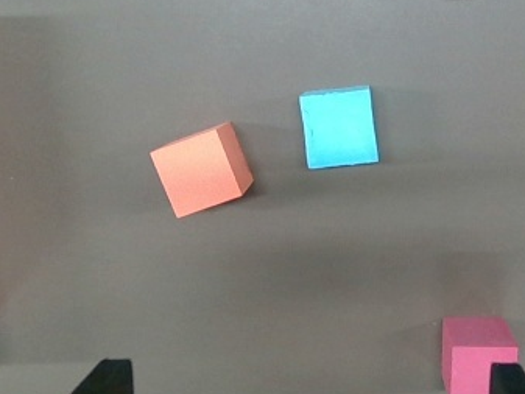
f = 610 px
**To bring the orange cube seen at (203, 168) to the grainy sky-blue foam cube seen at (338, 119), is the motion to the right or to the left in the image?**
right

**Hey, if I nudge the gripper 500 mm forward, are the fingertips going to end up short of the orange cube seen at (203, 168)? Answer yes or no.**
no

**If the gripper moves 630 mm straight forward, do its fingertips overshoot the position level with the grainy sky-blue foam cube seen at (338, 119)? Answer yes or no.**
yes

